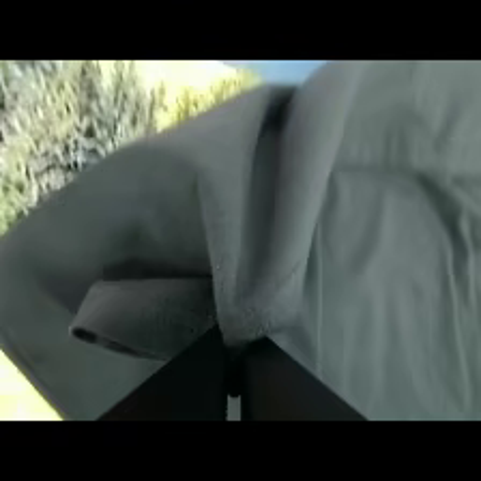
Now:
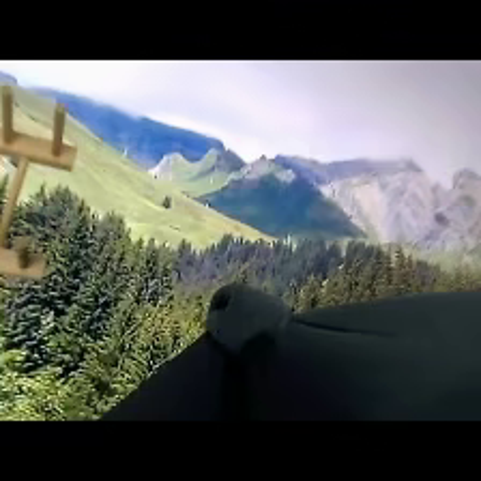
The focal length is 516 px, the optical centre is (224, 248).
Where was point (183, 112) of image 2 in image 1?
out of view
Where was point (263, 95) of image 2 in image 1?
out of view
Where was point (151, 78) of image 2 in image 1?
out of view
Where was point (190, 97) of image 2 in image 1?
out of view
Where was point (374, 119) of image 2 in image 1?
out of view
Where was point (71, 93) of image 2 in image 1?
out of view
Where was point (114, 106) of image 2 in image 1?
out of view
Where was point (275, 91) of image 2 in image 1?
out of view
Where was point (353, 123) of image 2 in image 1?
out of view
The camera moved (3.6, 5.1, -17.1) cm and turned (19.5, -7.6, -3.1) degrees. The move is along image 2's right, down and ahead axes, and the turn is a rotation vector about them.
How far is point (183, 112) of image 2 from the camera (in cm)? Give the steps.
Same point in image 1: out of view, so can't triangulate
Depth ~ 48.5 cm
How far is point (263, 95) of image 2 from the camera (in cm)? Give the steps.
Same point in image 1: out of view, so can't triangulate
Depth ~ 51.7 cm
